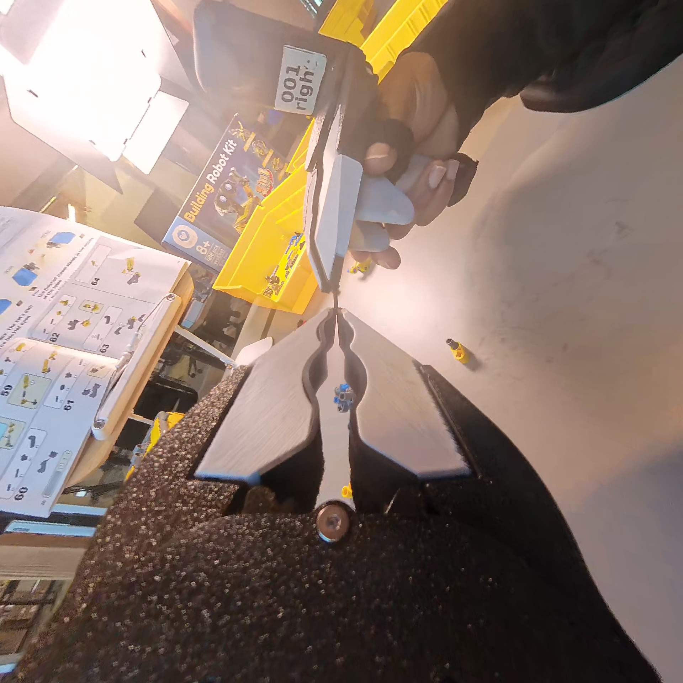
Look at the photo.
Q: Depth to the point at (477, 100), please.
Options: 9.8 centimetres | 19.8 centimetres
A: 19.8 centimetres
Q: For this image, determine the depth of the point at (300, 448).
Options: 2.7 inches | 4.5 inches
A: 2.7 inches
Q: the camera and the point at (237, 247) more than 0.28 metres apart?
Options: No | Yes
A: Yes
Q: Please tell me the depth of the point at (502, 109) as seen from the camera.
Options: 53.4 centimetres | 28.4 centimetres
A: 28.4 centimetres
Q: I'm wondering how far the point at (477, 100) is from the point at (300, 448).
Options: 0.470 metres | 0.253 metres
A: 0.253 metres
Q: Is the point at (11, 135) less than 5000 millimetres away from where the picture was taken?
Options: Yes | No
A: Yes
